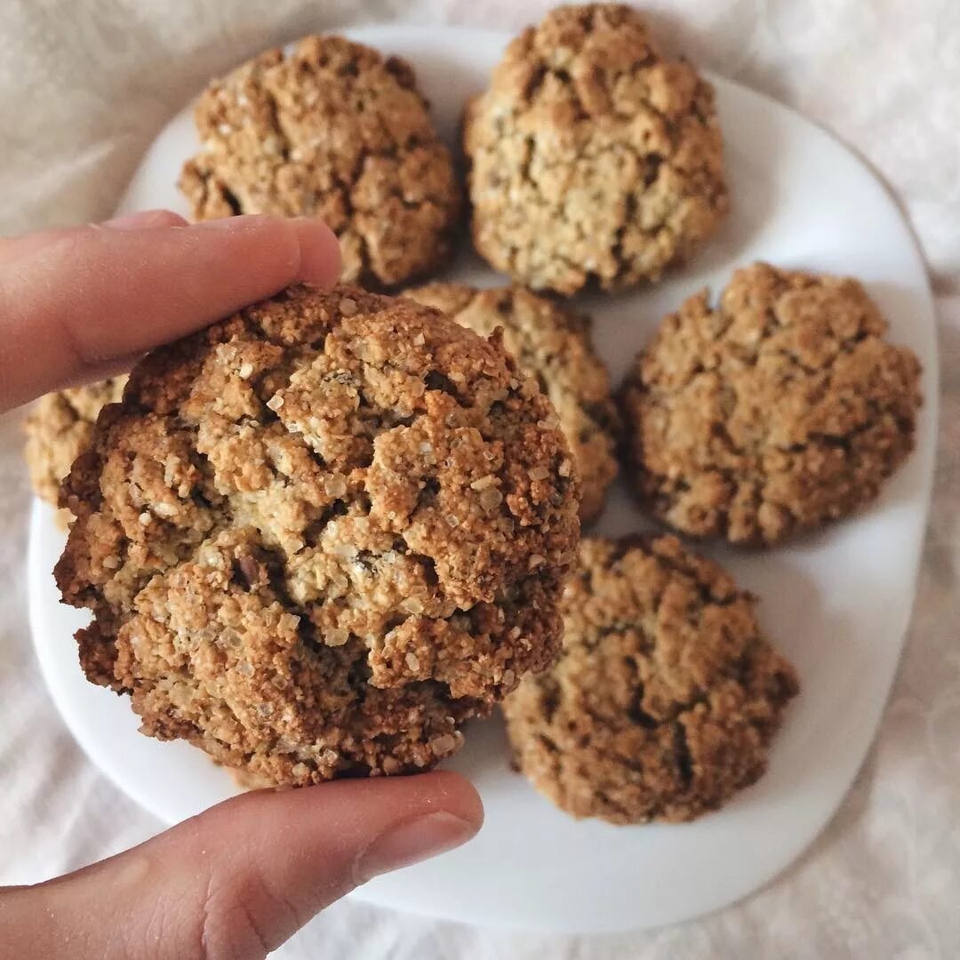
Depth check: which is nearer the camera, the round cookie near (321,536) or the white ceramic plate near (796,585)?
The round cookie
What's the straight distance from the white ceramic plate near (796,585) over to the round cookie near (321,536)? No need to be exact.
Roughly 0.15 m
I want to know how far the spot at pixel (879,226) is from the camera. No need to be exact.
Roughly 0.34 m
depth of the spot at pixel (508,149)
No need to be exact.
Roughly 0.33 m
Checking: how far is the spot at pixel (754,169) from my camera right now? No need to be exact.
Roughly 0.35 m
